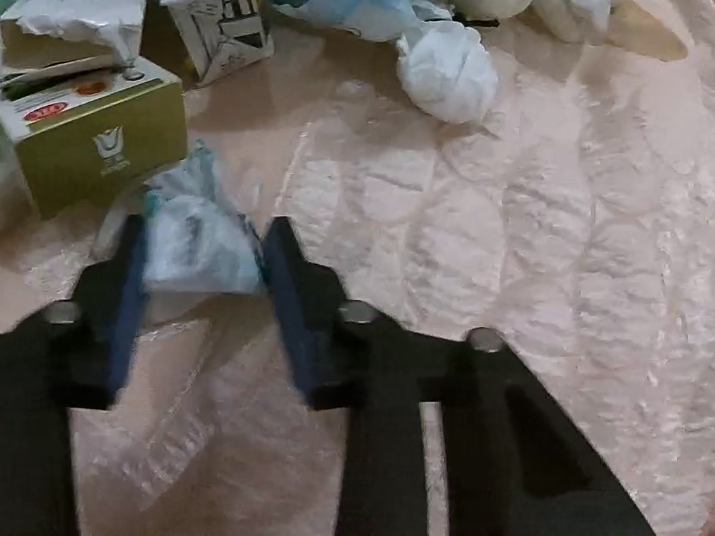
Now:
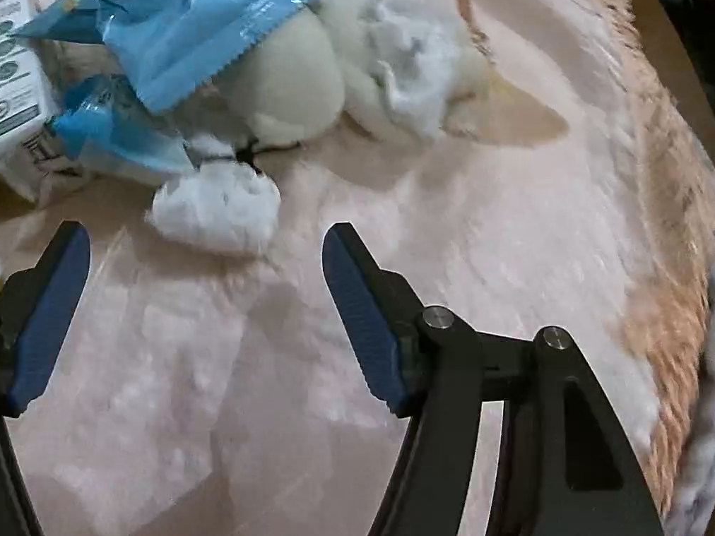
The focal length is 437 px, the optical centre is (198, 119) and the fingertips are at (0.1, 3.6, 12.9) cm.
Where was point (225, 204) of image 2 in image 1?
[464, 60]
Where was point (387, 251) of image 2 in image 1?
[579, 134]
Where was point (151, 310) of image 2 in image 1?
[370, 180]
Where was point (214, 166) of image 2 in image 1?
[445, 24]
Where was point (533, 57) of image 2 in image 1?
out of view
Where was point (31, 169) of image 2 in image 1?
[213, 29]
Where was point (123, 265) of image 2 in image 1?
[328, 135]
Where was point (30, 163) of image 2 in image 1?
[216, 21]
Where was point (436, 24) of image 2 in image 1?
out of view
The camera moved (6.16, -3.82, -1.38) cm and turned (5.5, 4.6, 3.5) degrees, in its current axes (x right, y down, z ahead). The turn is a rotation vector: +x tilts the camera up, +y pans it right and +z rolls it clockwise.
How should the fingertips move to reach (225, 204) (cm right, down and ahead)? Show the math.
Match in image 1: (464, 60)
Lens distortion: too large to triangulate
Depth by eye ≈ 13.6 cm
Right of the camera = (x - centre x) · depth / focal length = (225 - 198) · 13.6 / 437 = 0.8 cm
Down from the camera = (y - centre y) · depth / focal length = (204 - 119) · 13.6 / 437 = 2.6 cm
Offset = (right, down, depth) - fingertips = (0.8, 2.6, 13.6) - (0.1, 3.6, 12.9) = (0.7, -1.0, 0.7) cm
Between the fingers? maybe
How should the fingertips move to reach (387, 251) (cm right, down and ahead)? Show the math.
Match in image 1: (579, 134)
Lens distortion: too large to triangulate
Depth by eye ≈ 13.5 cm
Right of the camera ≈ 6.5 cm
Down from the camera ≈ 4.5 cm
Offset = (right, down, depth) - fingertips = (6.5, 4.5, 13.5) - (0.1, 3.6, 12.9) = (6.4, 0.9, 0.6) cm
Between the fingers? no
